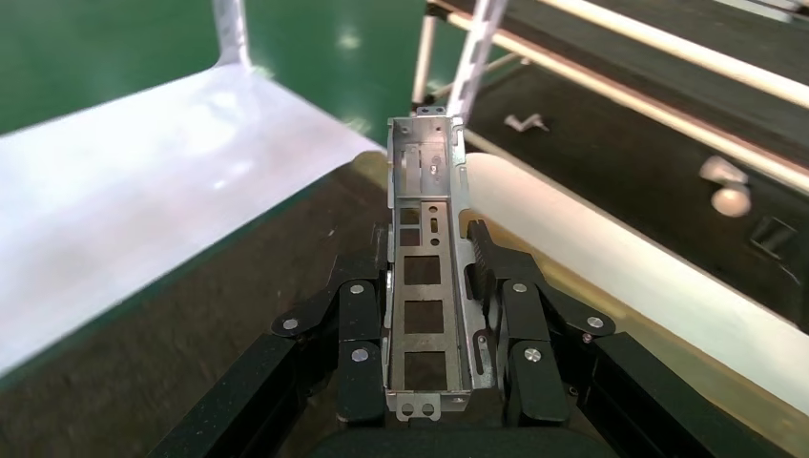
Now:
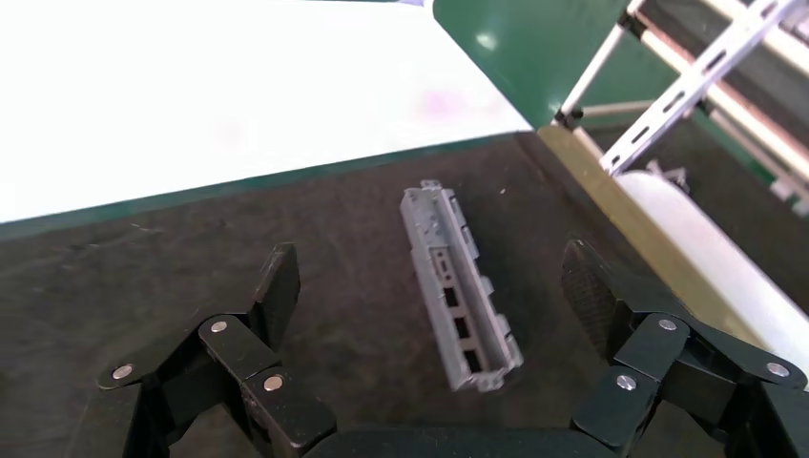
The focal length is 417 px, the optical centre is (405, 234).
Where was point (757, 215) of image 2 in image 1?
[609, 127]
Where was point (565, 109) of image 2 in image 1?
[416, 97]
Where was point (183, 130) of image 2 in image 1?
[21, 286]
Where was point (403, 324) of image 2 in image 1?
hidden
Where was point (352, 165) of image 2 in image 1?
[185, 268]
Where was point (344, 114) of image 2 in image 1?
[189, 201]
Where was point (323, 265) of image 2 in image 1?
[178, 375]
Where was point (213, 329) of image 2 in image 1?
on the gripper
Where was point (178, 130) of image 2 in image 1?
[16, 288]
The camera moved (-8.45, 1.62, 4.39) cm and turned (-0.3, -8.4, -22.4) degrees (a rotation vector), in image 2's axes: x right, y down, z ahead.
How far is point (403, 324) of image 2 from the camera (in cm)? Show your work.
In image 1: hidden, so can't triangulate
Estimated depth ~ 23.9 cm
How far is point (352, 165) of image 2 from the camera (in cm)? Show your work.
In image 1: (185, 268)
Lens distortion: small
Without the rotation = (185, 268) rotated by (0.3, 8.4, 22.4) degrees = (260, 194)
Disparity in x = 260 - 352 = -92 px
Pixels from centre = 260 - 405 = -145 px
Depth = (focal length * move right - pixels from centre * move ahead) / disparity = (417 * (-8.45) - (-145) * 4.39) / (-92) = (-3523.65 - (-636.55)) / (-92) = -2887.1 / (-92) = 31.4 cm
